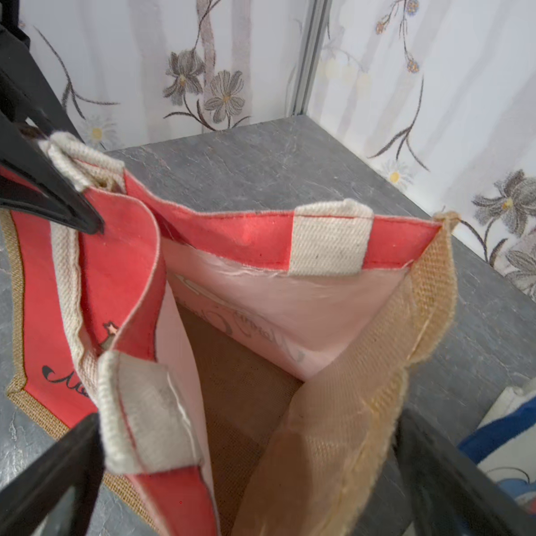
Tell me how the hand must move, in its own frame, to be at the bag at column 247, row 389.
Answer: 0.001 metres to the left, 0.168 metres down, 0.166 metres forward
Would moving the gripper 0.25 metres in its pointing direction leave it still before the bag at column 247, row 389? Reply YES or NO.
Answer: NO
